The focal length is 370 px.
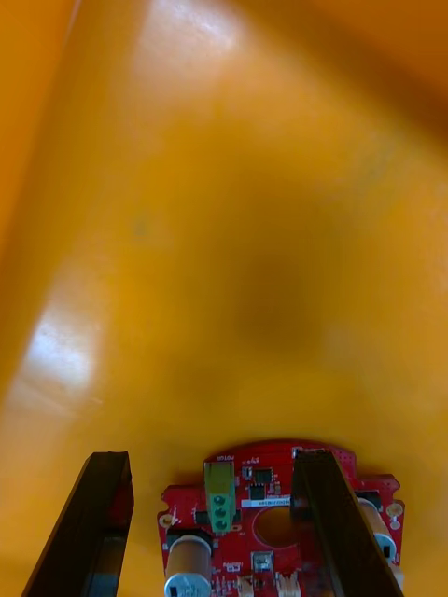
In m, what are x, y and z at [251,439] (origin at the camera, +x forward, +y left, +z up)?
(0.128, -0.013, -0.053)

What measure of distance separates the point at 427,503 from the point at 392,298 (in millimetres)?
94

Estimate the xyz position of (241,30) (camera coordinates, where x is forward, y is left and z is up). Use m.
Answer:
(0.081, -0.006, 0.058)

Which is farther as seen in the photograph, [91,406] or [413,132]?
[91,406]

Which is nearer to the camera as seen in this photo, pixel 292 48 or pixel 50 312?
pixel 292 48

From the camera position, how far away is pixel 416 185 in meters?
0.09

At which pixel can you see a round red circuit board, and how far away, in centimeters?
(271, 522), 13.7 centimeters

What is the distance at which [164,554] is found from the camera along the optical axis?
0.14 meters

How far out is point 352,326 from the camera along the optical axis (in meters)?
0.11

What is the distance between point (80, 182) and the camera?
0.09 meters

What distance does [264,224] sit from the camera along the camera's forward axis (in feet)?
0.32

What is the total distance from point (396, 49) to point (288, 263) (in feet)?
0.18

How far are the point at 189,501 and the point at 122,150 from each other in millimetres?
120

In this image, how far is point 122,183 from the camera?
9.4cm

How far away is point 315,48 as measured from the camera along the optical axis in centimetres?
8.2

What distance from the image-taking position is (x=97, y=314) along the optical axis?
10.9 cm

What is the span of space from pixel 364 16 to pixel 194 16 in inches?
1.45

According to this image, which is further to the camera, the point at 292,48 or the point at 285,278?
the point at 285,278
